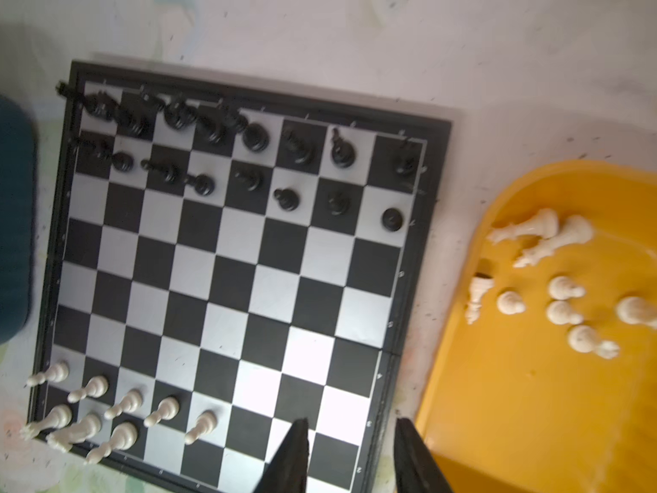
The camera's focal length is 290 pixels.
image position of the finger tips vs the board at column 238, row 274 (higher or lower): lower
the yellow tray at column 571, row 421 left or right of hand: right
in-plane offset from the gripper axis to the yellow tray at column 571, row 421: 16.4 cm right and 10.0 cm down
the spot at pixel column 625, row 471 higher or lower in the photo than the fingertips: lower
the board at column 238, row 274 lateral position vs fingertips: 8.6 cm left
